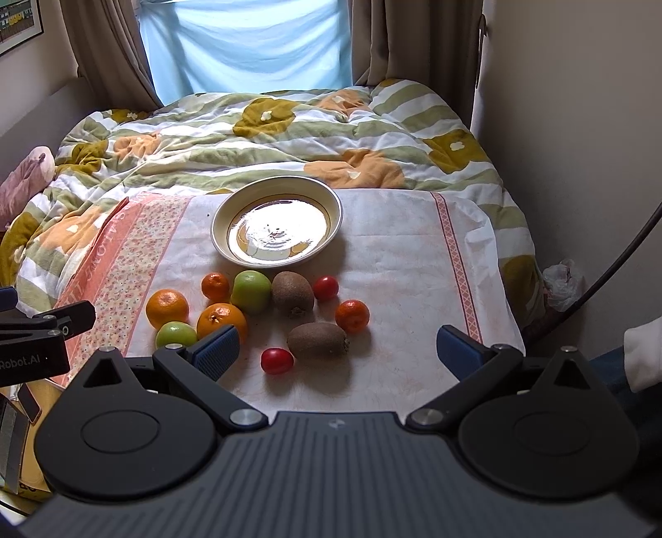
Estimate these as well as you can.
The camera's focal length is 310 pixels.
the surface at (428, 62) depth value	1.143 metres
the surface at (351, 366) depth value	0.333 metres
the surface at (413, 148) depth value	0.891 metres
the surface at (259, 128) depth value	1.029 metres
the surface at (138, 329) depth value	0.362 metres
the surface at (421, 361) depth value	0.333 metres
